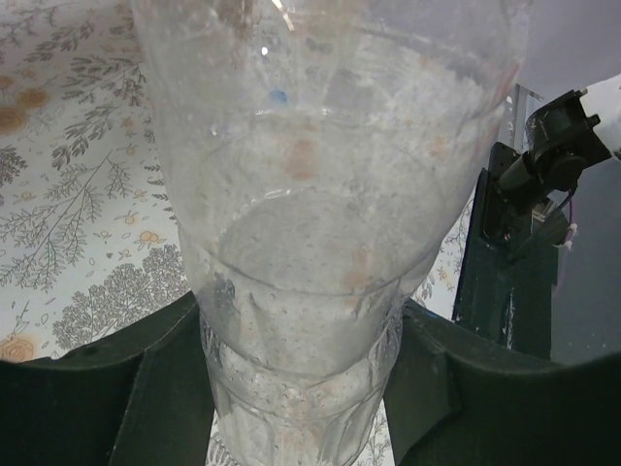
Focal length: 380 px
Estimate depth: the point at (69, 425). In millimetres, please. 52
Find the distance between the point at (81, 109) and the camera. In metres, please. 0.424
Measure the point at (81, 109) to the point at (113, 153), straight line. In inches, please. 2.9
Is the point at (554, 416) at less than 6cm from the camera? Yes.
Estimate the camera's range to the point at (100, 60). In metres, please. 0.467
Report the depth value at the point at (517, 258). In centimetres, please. 49.0
